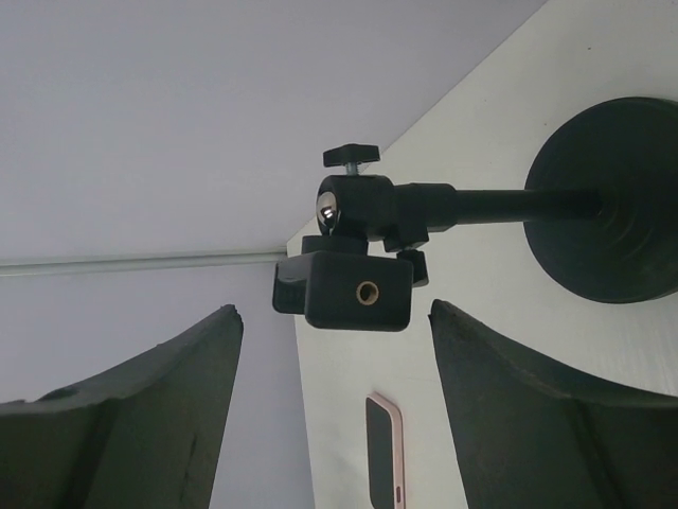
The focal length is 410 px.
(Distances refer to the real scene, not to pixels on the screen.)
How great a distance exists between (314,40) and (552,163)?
178mm

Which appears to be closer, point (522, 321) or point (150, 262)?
point (522, 321)

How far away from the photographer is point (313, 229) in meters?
0.724

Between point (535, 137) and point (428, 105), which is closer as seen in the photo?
point (535, 137)

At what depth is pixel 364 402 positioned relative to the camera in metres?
0.562

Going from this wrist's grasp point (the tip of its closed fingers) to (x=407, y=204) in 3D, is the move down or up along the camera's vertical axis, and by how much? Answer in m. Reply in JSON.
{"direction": "up", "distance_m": 0.040}

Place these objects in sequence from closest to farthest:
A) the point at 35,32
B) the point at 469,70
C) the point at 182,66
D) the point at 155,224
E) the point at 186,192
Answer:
the point at 35,32 → the point at 182,66 → the point at 469,70 → the point at 186,192 → the point at 155,224

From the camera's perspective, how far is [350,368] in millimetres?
605

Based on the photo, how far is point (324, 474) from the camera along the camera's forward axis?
751 millimetres

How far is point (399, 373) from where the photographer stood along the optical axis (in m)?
0.472

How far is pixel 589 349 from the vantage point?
0.835ft

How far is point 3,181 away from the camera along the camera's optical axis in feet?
1.416

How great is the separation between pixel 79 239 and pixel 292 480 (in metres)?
0.633

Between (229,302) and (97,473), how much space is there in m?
0.857

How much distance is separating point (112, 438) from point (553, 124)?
29.5 cm

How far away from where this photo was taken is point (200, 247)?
2.682 ft

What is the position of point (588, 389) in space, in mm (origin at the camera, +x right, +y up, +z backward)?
(42, -22, -69)

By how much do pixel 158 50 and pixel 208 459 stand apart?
0.266 metres

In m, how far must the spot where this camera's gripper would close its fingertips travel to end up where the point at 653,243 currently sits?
0.173

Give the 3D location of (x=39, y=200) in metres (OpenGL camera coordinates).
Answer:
(-0.362, 0.071, -0.493)

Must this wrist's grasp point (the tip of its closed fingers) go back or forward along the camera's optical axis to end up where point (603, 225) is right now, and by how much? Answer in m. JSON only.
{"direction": "forward", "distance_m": 0.081}

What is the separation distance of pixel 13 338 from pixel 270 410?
498 mm

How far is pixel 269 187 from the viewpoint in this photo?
546 millimetres

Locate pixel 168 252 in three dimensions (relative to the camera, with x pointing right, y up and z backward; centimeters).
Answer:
(-34.6, 1.5, -83.2)

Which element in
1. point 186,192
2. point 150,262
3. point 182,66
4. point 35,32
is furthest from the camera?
point 150,262

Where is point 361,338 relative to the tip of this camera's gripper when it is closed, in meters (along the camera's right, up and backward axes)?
(0.031, -0.089, -0.413)

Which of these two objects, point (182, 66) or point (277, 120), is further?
point (277, 120)
